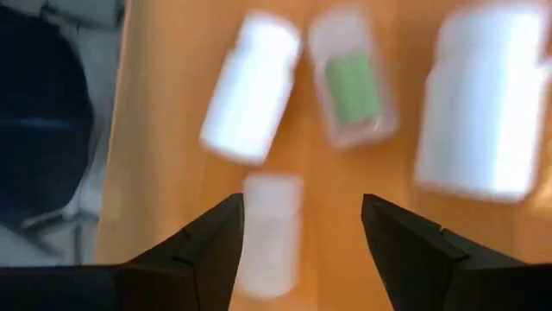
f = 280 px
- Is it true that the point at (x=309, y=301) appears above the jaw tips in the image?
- No.
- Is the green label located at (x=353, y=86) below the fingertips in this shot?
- No.
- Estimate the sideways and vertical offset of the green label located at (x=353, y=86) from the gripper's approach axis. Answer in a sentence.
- To center the green label located at (x=353, y=86) on the tool axis, the gripper moves 0.021 metres right and 0.041 metres up.
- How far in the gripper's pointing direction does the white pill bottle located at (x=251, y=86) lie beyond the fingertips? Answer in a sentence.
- Along where the gripper points, the separation between its tips and the white pill bottle located at (x=251, y=86) is 0.048 metres.
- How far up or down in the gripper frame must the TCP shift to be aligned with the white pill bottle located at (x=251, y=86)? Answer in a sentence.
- The end-effector-frame vertical offset from the gripper line to the white pill bottle located at (x=251, y=86) comes out to 0.039 metres up.
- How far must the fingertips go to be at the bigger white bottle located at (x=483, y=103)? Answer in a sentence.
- The distance separating the bigger white bottle located at (x=483, y=103) from the fingertips is 0.071 metres.
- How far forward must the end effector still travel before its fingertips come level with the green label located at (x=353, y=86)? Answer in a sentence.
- Measured along the approach axis, the fingertips are short of the green label located at (x=353, y=86) by 0.031 metres.
